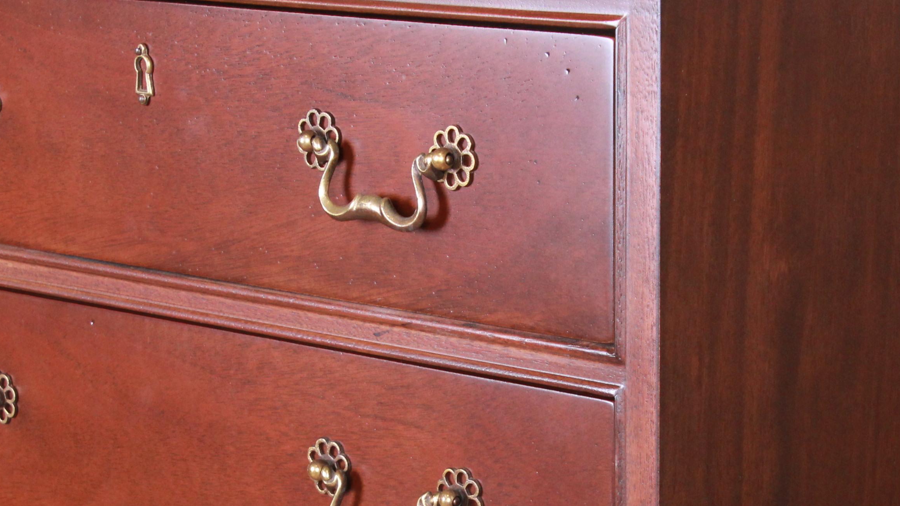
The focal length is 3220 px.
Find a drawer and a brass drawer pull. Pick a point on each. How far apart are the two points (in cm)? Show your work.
Drawer: at (218, 139), depth: about 172.6 cm
Brass drawer pull: at (371, 205), depth: about 164.4 cm
Gap across the image: about 9.4 cm
Depth gap = 172.6 - 164.4 = 8.2 cm
Distance = sqrt(gap across the image^2 + depth gap^2) = sqrt(9.4^2 + 8.2^2) = 12.5 cm
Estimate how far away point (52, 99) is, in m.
1.807
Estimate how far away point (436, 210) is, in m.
1.632
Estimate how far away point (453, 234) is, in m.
1.628
